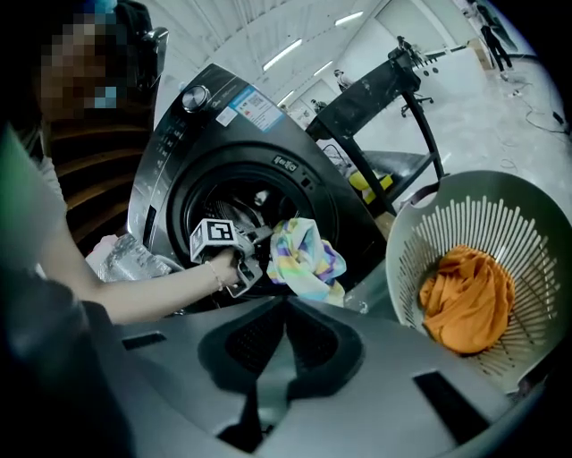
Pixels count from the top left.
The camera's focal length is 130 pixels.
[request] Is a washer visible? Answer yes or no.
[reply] yes
